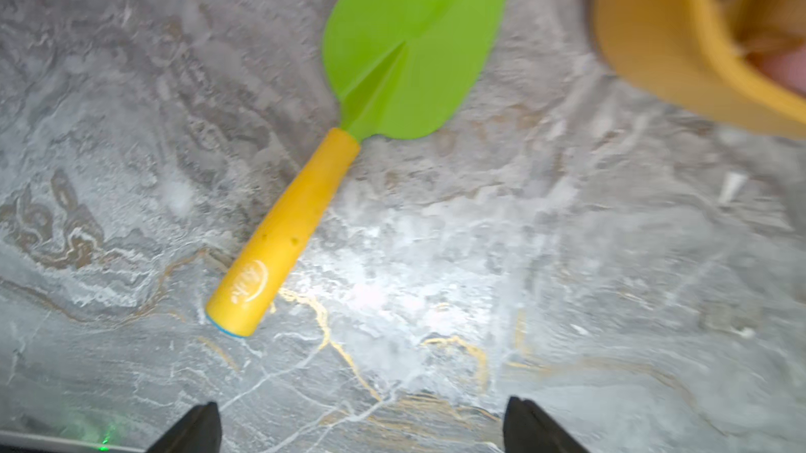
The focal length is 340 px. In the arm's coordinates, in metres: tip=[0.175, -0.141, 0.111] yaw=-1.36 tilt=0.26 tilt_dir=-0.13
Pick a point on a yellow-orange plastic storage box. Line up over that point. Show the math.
Yellow-orange plastic storage box: pixel (651, 13)
Where the gripper would land: (346, 277)
Error right in the picture: about 0.115 m
Error up in the picture: about 0.111 m
Picture right, in the arm's axes = (cos(yaw), sin(yaw)) = (cos(-1.36), sin(-1.36)) = (0.209, -0.978)
Picture up, in the arm's axes = (-sin(yaw), cos(yaw)) = (0.978, 0.209)
Move = error right * picture right + error up * picture up = 0.115 * (0.209, -0.978) + 0.111 * (0.978, 0.209) = (0.133, -0.089) m
Goal = tip + move = (0.175, -0.141) + (0.133, -0.089) = (0.308, -0.230) m
Distance to move = sqrt(0.133^2 + (-0.089)^2) = 0.160 m
Lined up to begin with (within 0.02 m)? 0.160 >= 0.02, so no
